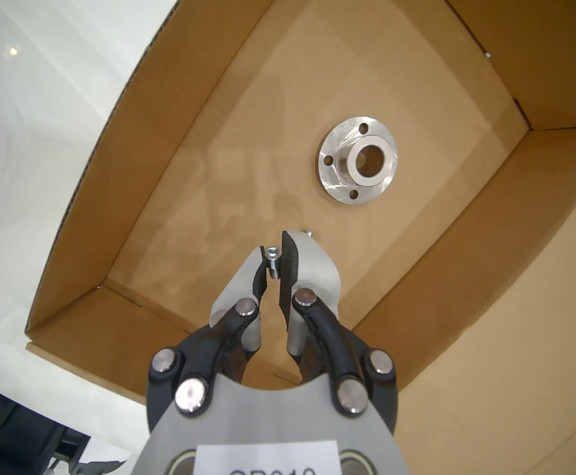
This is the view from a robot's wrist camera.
range to the small bolt @ (272,259): 11.7 centimetres
point (428,367) to the small bolt @ (272,259) dist: 12.2 centimetres
depth to point (428,367): 13.1 centimetres
viewer distance to point (399,329): 16.0 centimetres
nearer to lens (point (308,244) / point (441,30)): point (308,244)
viewer distance to point (479,47): 13.4 centimetres
